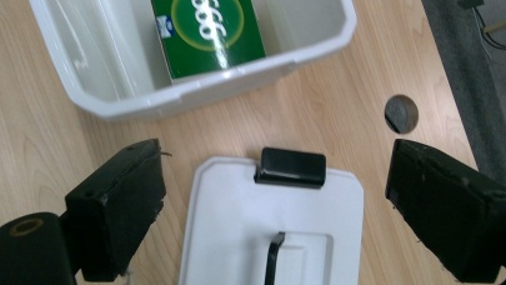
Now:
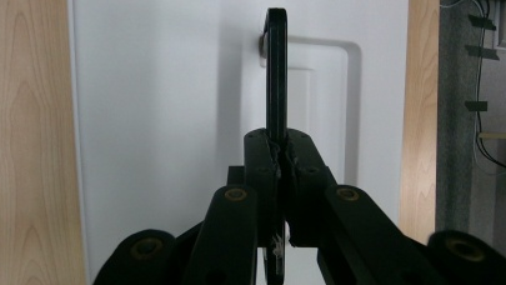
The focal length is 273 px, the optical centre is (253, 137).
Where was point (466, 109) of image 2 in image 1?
[461, 8]
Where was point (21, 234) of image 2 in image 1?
[20, 147]
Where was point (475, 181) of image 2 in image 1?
[497, 78]
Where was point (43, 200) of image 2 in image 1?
[30, 111]
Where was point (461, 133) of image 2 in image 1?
[464, 34]
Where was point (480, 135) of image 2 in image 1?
[485, 30]
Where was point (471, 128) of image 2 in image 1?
[473, 25]
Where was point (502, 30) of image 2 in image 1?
out of view
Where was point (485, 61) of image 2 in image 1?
out of view
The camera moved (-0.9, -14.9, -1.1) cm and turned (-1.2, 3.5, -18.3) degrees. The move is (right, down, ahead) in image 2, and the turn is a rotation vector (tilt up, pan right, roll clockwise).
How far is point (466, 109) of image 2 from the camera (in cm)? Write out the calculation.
In image 1: (461, 8)
Lens distortion: small
With the camera's turn undone = (461, 8) rotated by (1.2, -3.5, 18.3) degrees = (466, 74)
Disparity in y = 74 - 109 = -35 px
Pixels from centre = 74 - 137 = -63 px
Depth = (focal length × move down - pixels from centre × move ahead) / disparity = (273 × (-14.9) - (-63) × (-1.1)) / (-35) = (-4067.7 - 69.3) / (-35) = -4137 / (-35) = 118.2 cm
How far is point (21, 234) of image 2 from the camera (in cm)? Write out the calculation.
In image 1: (20, 147)
Lens distortion: small
With the camera's turn undone = (20, 147) rotated by (1.2, -3.5, 18.3) degrees = (-1, 61)
Disparity in y = 61 - 234 = -173 px
Pixels from centre = 61 - 137 = -76 px
Depth = (focal length × move down - pixels from centre × move ahead) / disparity = (273 × (-14.9) - (-76) × (-1.1)) / (-173) = (-4067.7 - 83.6) / (-173) = -4151.3 / (-173) = 24.0 cm
